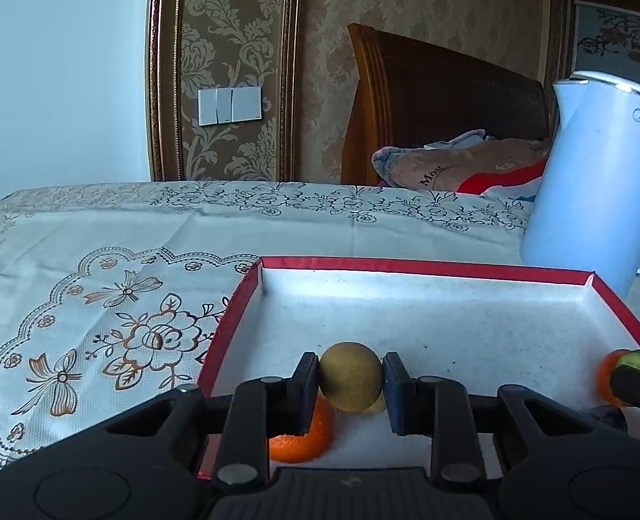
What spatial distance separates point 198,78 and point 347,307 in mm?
745

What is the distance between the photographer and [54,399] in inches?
7.71

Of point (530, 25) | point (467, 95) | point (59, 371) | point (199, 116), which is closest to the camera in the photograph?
point (59, 371)

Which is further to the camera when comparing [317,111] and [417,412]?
[317,111]

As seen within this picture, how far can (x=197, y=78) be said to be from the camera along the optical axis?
79.1cm

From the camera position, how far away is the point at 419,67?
3.931 ft

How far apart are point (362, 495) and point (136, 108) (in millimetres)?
900

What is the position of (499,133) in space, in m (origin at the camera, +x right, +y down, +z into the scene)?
(0.862, -0.625, 1.638)

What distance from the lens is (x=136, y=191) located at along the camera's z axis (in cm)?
55.7

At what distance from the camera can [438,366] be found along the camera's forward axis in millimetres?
243

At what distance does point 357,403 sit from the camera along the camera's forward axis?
0.455 ft

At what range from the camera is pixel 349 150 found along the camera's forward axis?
119.2 centimetres

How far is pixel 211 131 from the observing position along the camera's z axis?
2.868 ft

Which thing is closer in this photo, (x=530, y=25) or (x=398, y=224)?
(x=398, y=224)

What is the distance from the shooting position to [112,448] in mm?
61

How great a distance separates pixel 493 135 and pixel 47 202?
1.736 meters

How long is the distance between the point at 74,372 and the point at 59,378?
0.013m

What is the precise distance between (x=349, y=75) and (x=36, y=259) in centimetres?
106.2

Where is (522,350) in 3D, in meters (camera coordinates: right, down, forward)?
(0.151, 0.068, 0.252)

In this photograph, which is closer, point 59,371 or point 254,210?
point 59,371

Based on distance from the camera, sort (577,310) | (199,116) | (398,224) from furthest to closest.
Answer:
1. (199,116)
2. (398,224)
3. (577,310)

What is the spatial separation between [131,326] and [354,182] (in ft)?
3.380

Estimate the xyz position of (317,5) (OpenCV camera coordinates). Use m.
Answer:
(-0.022, -0.754, 0.948)
